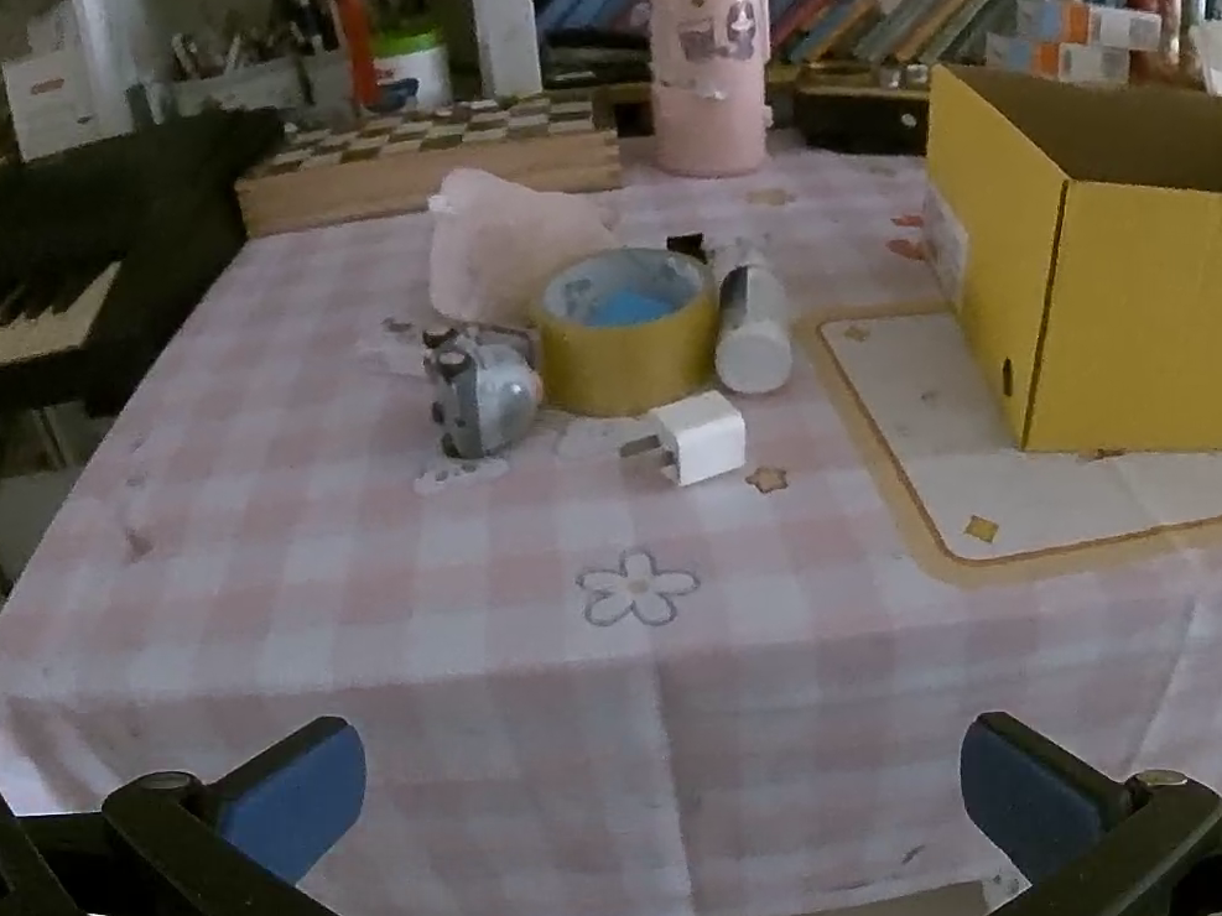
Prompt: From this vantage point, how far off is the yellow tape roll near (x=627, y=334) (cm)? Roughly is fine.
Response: 38 cm

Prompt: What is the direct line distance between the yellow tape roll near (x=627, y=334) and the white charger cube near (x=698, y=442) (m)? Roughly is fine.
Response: 0.06 m

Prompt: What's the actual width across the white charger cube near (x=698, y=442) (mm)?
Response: 33 mm

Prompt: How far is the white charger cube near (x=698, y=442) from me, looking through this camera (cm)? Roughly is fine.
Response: 34 cm

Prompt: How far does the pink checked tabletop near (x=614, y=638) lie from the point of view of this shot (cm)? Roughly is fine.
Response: 29 cm

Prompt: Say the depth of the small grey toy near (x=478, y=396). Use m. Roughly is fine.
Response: 0.36 m

